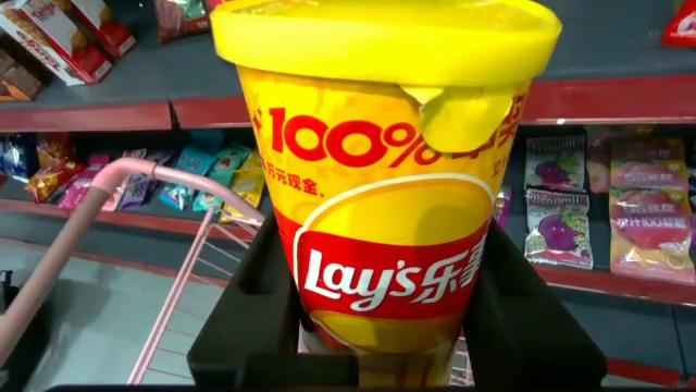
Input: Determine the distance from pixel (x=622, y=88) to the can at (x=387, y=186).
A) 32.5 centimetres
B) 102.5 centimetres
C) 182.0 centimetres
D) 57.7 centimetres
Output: A
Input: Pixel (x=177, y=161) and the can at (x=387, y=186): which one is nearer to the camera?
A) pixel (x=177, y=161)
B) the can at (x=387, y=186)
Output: B
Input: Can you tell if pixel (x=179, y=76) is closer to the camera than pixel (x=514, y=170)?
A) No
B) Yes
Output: B
